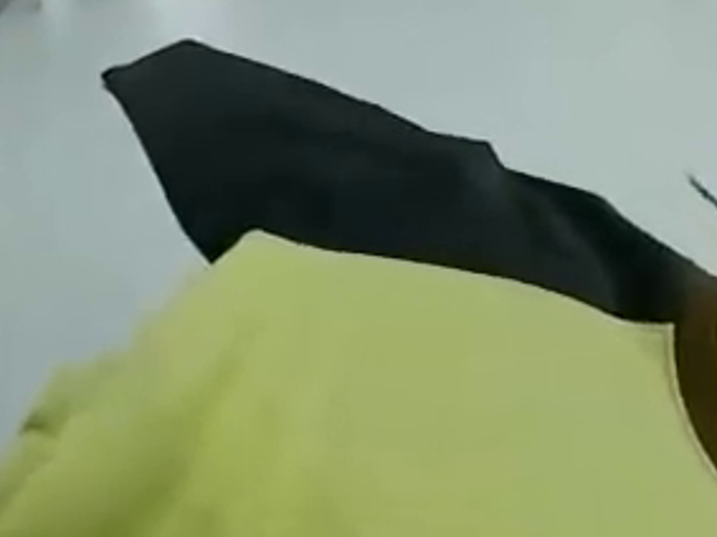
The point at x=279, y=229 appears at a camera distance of 232 mm.
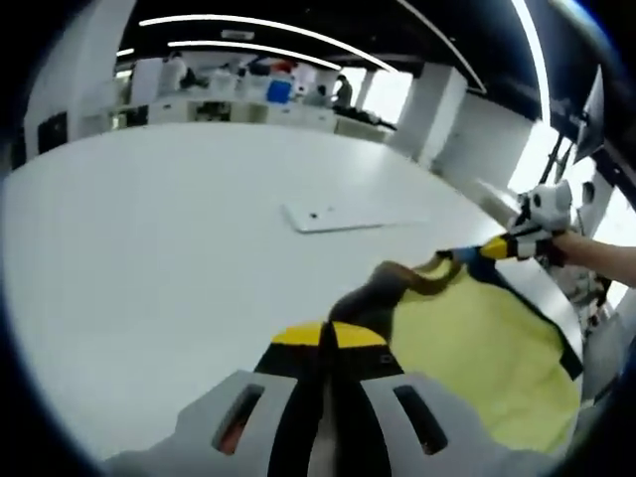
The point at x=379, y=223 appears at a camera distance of 298 mm.
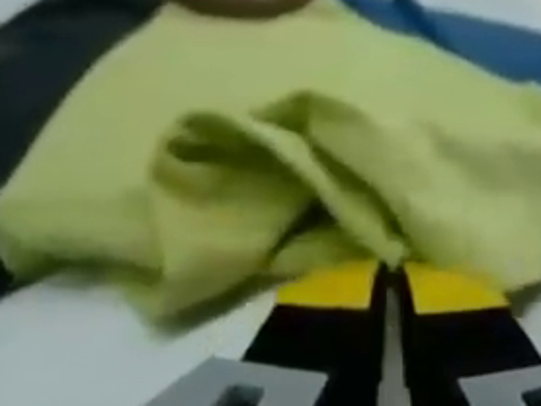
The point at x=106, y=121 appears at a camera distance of 164 mm.
